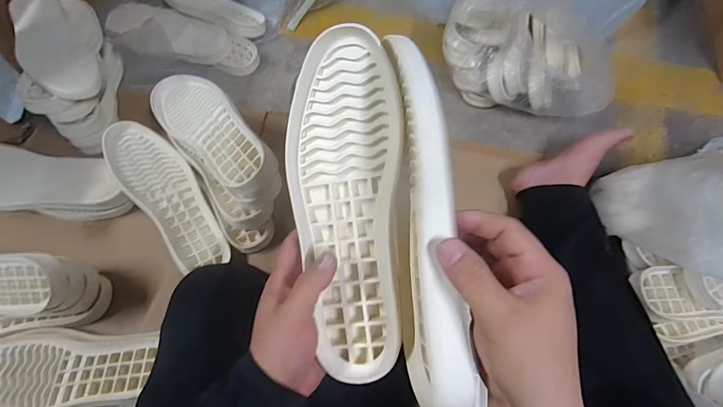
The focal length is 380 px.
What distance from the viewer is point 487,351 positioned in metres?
0.23

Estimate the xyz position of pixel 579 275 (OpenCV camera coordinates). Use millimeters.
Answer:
(286, 94, 497)

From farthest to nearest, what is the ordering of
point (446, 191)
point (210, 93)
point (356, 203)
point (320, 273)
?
point (210, 93), point (356, 203), point (320, 273), point (446, 191)

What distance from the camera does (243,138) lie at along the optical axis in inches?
20.32

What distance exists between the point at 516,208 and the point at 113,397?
636 millimetres

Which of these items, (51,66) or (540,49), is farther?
(540,49)

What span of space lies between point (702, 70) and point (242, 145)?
0.91 metres

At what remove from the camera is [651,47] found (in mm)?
805

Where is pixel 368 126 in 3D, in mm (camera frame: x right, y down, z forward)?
(6, -66, 324)

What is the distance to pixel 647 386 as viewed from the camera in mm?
411

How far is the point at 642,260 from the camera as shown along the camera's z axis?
576 mm

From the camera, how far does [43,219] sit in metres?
0.58

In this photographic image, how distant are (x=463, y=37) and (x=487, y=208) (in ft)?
1.00

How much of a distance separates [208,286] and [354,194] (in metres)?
0.24

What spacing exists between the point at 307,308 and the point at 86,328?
444 millimetres

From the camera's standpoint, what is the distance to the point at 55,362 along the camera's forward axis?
50.3cm

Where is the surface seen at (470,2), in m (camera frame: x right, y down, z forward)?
(0.178, -0.327, 0.619)

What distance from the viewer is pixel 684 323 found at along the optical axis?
551 mm

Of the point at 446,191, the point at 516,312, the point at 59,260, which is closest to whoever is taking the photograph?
the point at 516,312

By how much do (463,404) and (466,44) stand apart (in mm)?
610

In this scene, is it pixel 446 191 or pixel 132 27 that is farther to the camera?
pixel 132 27

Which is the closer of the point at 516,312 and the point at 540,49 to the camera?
the point at 516,312

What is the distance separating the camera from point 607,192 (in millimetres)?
591
